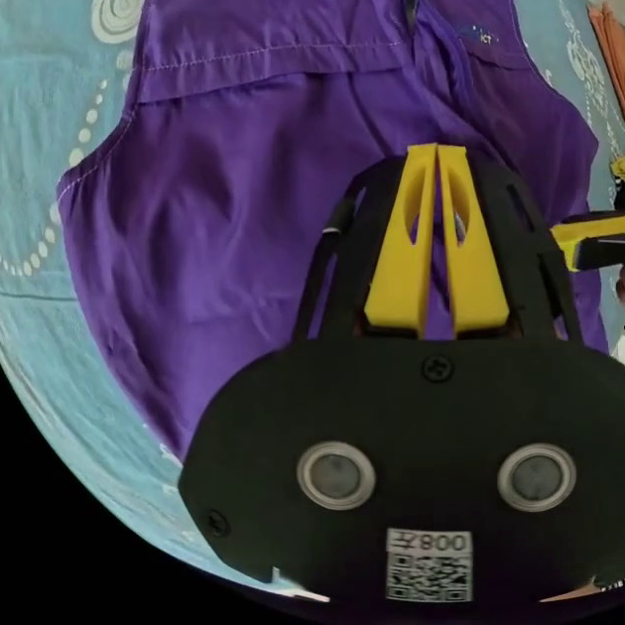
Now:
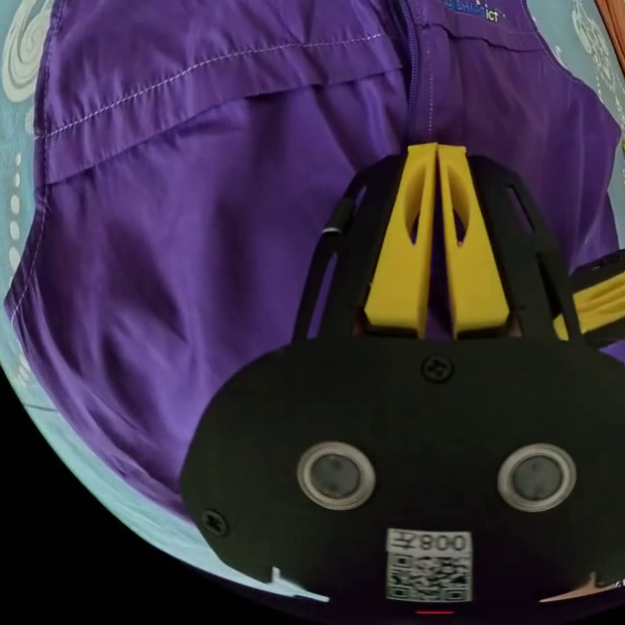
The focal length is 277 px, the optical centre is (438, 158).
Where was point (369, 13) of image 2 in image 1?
[392, 28]
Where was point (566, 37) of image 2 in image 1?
[560, 63]
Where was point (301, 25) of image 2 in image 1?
[343, 31]
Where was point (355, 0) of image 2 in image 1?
[382, 18]
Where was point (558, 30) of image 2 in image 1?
[551, 57]
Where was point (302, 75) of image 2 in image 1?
[341, 65]
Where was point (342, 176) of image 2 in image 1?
[363, 136]
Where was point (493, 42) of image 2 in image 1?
[485, 59]
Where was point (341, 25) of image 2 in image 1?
[371, 36]
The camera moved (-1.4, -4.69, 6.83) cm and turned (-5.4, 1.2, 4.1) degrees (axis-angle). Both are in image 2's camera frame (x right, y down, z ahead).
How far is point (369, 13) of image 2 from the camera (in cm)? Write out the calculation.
In image 1: (392, 28)
Lens distortion: too large to triangulate
Estimated depth: about 18.9 cm
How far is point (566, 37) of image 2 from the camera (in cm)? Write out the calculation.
In image 1: (560, 63)
Lens distortion: too large to triangulate
Estimated depth: about 54.8 cm
